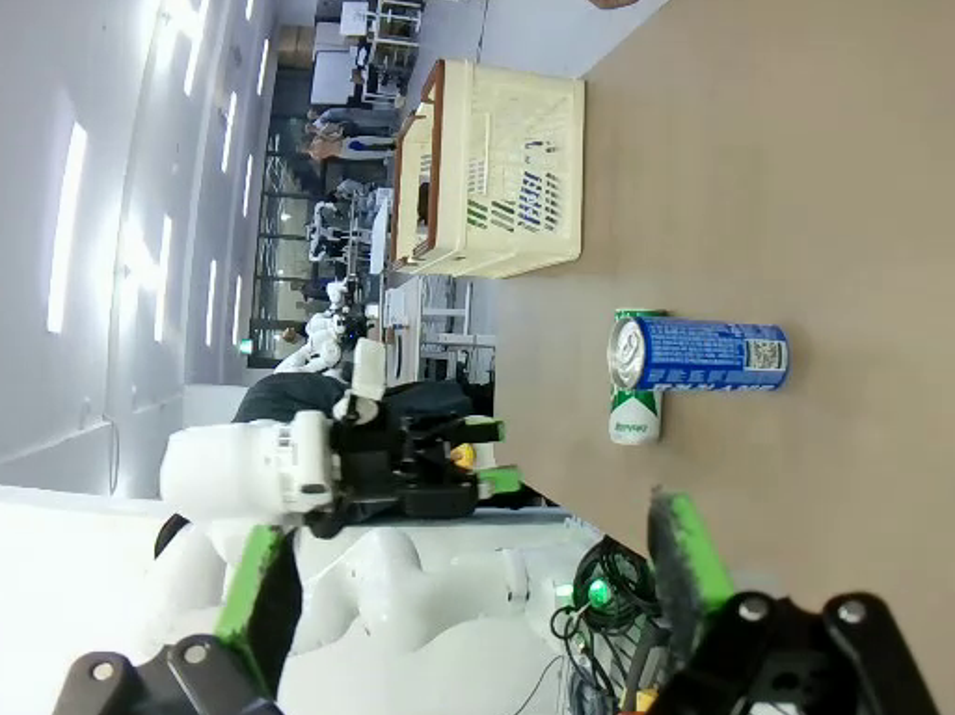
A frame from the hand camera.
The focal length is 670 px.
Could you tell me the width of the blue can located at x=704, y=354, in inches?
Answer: Roughly 1.9 inches.
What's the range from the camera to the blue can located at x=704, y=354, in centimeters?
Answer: Roughly 45.3 centimeters.
